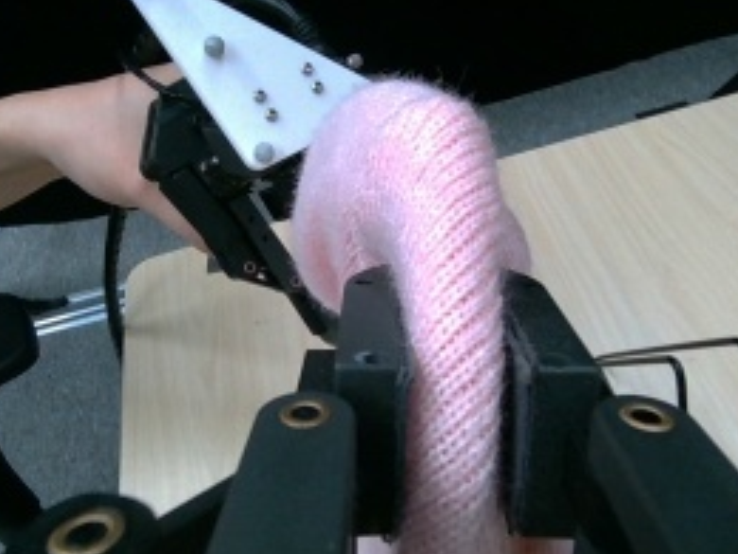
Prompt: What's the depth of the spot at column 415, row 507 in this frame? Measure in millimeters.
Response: 83 millimeters

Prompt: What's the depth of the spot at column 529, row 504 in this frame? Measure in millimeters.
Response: 81 millimeters

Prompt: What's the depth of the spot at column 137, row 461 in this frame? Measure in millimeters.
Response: 428 millimeters

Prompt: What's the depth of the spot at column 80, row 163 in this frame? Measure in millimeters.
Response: 280 millimeters

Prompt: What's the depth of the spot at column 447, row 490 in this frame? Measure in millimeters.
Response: 81 millimeters

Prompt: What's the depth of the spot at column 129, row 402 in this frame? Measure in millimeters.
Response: 457 millimeters

